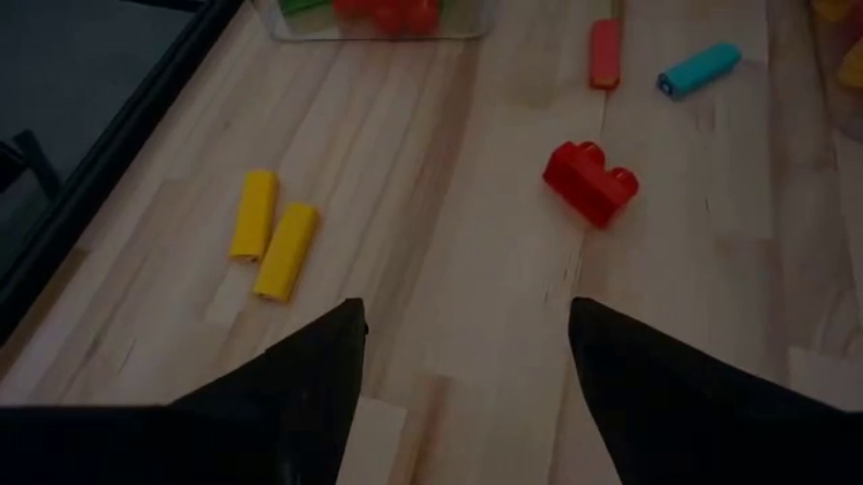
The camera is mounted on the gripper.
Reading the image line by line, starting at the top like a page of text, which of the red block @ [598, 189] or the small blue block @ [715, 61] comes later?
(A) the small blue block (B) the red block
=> B
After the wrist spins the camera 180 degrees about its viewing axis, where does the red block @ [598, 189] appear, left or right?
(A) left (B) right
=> A
